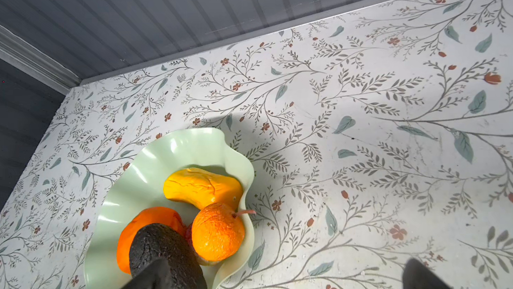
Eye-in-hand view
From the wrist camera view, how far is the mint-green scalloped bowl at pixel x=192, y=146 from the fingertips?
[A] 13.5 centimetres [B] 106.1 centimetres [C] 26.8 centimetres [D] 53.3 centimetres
[C]
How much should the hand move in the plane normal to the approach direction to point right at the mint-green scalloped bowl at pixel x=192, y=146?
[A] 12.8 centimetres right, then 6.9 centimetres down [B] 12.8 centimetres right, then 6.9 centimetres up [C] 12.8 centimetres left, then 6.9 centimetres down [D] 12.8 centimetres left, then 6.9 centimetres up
[C]
